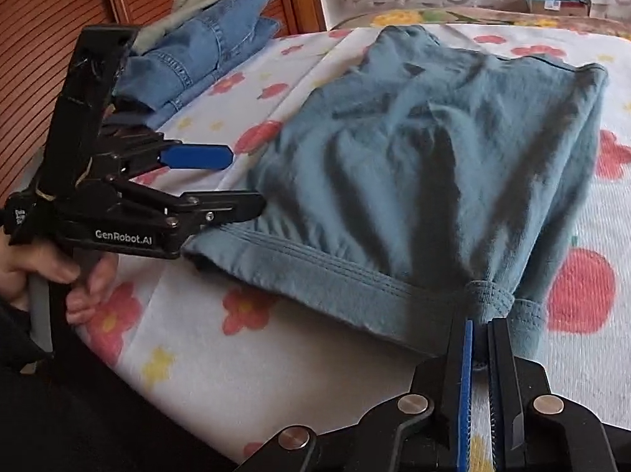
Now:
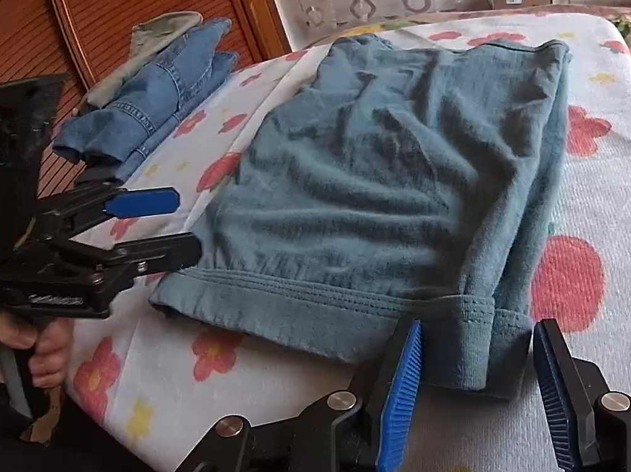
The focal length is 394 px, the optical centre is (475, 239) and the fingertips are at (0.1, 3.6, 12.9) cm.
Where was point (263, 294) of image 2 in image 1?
[302, 262]
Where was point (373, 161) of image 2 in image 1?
[409, 153]
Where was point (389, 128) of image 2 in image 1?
[426, 123]
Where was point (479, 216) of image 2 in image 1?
[507, 218]
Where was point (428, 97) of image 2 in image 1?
[471, 99]
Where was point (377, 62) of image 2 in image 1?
[425, 56]
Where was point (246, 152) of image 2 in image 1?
[288, 122]
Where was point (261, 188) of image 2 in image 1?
[302, 160]
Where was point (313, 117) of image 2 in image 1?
[358, 99]
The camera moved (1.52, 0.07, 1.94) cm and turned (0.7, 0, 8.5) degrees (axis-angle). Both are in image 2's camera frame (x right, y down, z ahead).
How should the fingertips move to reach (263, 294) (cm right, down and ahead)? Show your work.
In image 1: (302, 262)
Lens distortion: too large to triangulate
Depth by eye ≈ 15.1 cm
Right of the camera ≈ -9.2 cm
Down from the camera ≈ 2.4 cm
Offset = (right, down, depth) − fingertips = (-9.2, 2.4, 15.1) − (0.1, 3.6, 12.9) = (-9.3, -1.2, 2.2) cm
Is that point where the fingertips would close? no
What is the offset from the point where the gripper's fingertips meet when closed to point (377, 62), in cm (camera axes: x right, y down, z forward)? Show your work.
In image 1: (425, 56)
Lens distortion: too large to triangulate
Depth by eye ≈ 30.1 cm
Right of the camera ≈ -8.3 cm
Down from the camera ≈ -15.0 cm
Offset = (right, down, depth) − fingertips = (-8.3, -15.0, 30.1) − (0.1, 3.6, 12.9) = (-8.4, -18.6, 17.2) cm
Is that point where the fingertips would close? no
